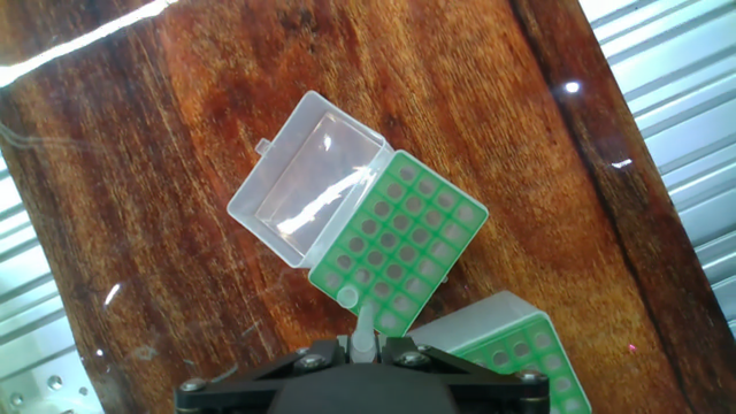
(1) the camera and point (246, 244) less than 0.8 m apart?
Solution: Yes.
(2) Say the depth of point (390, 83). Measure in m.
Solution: About 0.524 m.
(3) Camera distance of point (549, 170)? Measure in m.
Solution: About 0.515 m.
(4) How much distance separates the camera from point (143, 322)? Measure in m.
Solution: About 0.538 m.
